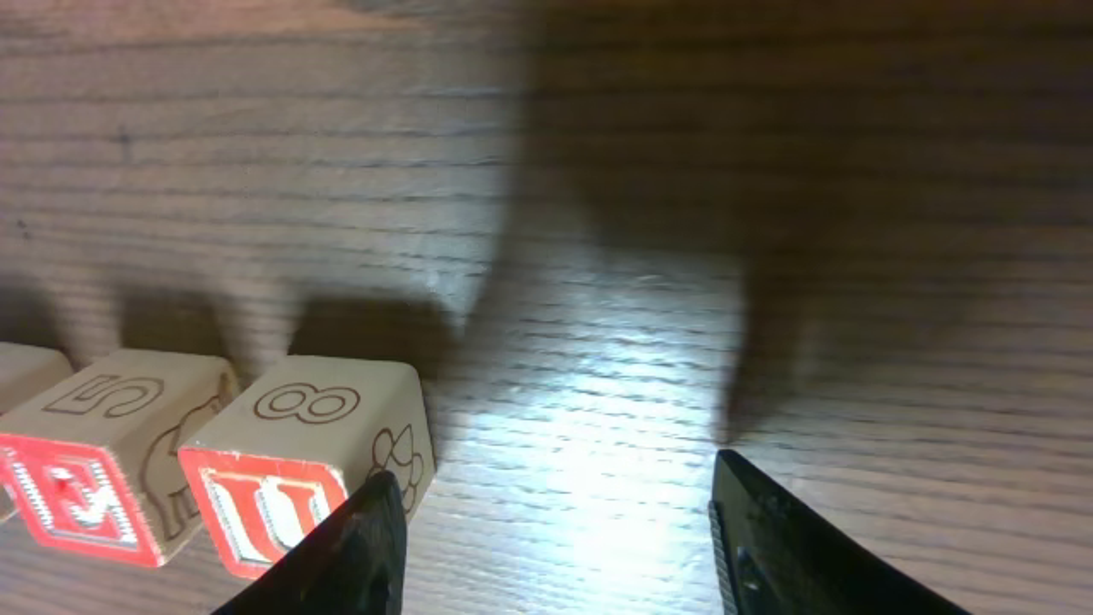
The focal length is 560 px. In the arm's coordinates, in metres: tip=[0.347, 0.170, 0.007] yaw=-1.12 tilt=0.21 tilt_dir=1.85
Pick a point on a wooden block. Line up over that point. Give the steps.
Wooden block: pixel (325, 426)
Spot straight below the gripper: (559, 446)
Error right in the image: about -0.037 m
Error up in the image: about 0.012 m
Image right, in the arm's axes = (cos(yaw), sin(yaw)) = (cos(-1.12), sin(-1.12)) = (0.436, -0.900)
Image up, in the arm's axes = (-sin(yaw), cos(yaw)) = (0.900, 0.436)
Move = error right * image right + error up * image up = -0.037 * (0.436, -0.900) + 0.012 * (0.900, 0.436) = (-0.005, 0.039) m
New position = tip + move = (0.347, 0.170) + (-0.005, 0.039) = (0.342, 0.209) m
Distance to move = sqrt((-0.005)^2 + 0.039^2) = 0.039 m
Lined up before the move (within 0.02 m)? 0.039 >= 0.02, so no
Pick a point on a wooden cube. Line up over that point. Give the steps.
Wooden cube: pixel (36, 368)
Spot straight below the gripper: (559, 446)
Error right in the image: about -0.120 m
Error up in the image: about 0.008 m
Image right, in the arm's axes = (cos(yaw), sin(yaw)) = (cos(-1.12), sin(-1.12)) = (0.436, -0.900)
Image up, in the arm's axes = (-sin(yaw), cos(yaw)) = (0.900, 0.436)
Move = error right * image right + error up * image up = -0.120 * (0.436, -0.900) + 0.008 * (0.900, 0.436) = (-0.045, 0.111) m
New position = tip + move = (0.347, 0.170) + (-0.045, 0.111) = (0.302, 0.281) m
Distance to move = sqrt((-0.045)^2 + 0.111^2) = 0.120 m
Lined up before the move (within 0.02 m)? 0.120 >= 0.02, so no
